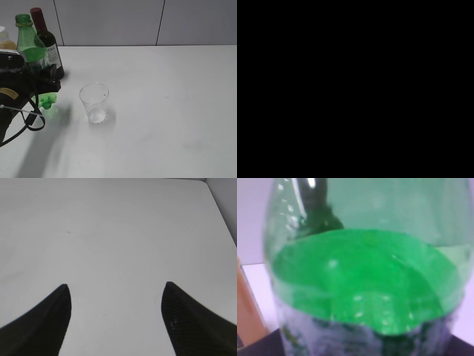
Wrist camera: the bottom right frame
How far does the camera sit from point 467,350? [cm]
The camera is 6.4 cm from point 467,350.
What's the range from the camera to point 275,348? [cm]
About 6.4 cm.
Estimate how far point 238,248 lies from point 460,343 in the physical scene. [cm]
My estimate is 46.0 cm.
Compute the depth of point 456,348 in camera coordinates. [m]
Maybe 0.065 m.
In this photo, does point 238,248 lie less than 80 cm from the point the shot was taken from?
yes
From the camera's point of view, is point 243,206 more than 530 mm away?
no
